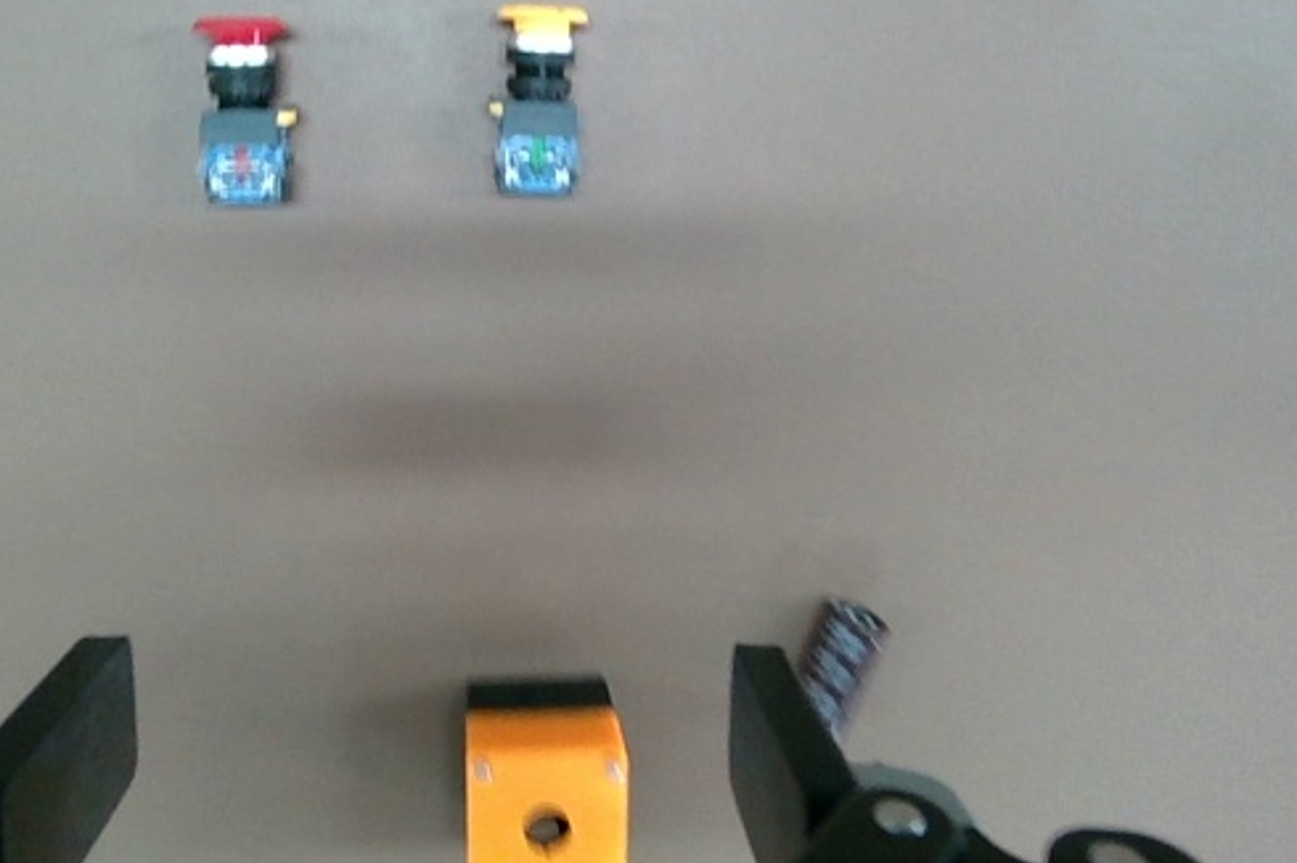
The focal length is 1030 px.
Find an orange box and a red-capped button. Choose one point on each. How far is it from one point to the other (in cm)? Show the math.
Orange box: at (546, 790), depth ≈ 46.1 cm
Red-capped button: at (242, 120), depth ≈ 43.1 cm
Gap in the image plane ≈ 32.4 cm
Depth gap = 46.1 − 43.1 = 3.0 cm
Total distance = √(gap in the image plane² + depth gap²) = √(32.4² + 3.0²) = 32.5 cm
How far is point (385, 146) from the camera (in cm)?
46.4
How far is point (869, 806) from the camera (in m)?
0.11
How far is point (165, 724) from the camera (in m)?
0.51
